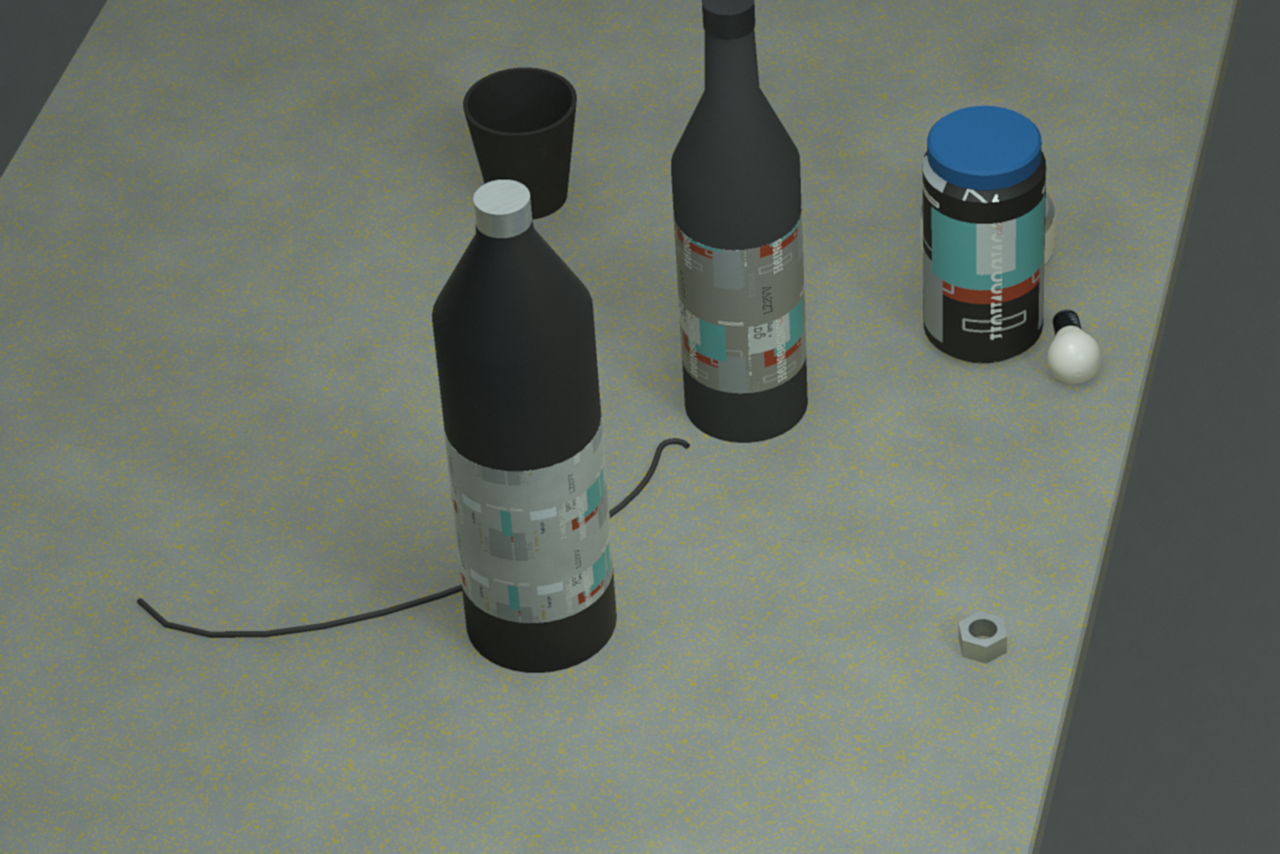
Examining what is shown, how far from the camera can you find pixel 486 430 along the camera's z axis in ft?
7.124

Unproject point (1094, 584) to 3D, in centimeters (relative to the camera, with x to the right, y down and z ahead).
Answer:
(26.4, 9.2, 232.1)

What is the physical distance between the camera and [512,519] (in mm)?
2211

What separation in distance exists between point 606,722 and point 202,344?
0.434 m

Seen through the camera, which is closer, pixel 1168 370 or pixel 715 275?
pixel 715 275

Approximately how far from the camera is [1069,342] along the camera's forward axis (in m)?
2.436

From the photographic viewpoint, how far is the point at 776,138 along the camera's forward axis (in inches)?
90.93

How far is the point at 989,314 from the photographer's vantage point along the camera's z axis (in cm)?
244.0

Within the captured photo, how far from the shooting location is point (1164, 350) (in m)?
3.922

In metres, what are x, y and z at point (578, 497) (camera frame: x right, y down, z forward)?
(-0.034, 0.039, 2.215)

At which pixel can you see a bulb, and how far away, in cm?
(1072,350), 243.3 cm

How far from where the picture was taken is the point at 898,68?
271.1cm

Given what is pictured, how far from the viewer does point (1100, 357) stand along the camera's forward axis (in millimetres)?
2444

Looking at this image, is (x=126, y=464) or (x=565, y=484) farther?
(x=126, y=464)

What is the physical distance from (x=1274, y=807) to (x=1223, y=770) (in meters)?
0.060

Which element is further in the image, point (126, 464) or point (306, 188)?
point (306, 188)

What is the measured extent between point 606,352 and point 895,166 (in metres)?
0.260

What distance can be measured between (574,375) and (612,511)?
23.7 centimetres
